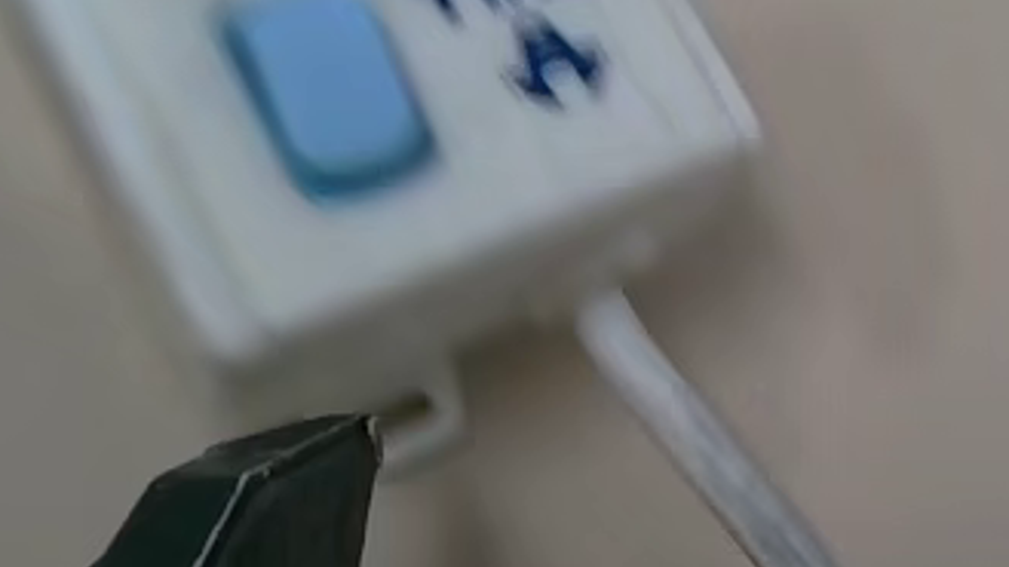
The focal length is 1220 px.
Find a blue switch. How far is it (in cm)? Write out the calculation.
Pixel: (308, 44)
Endpoints: (261, 118), (394, 55)
Size in the image = √((394 − 261)² + (118 − 55)²) = 147 px
Real size ≈ 1.4 cm
Distance = focal length × real size / size in the image = 1220 × 1.4 / 147 = 11.6 cm
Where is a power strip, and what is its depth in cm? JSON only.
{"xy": [397, 81], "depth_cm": 12.0}
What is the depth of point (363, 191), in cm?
11.8
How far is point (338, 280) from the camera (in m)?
0.115
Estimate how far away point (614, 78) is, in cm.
13.1
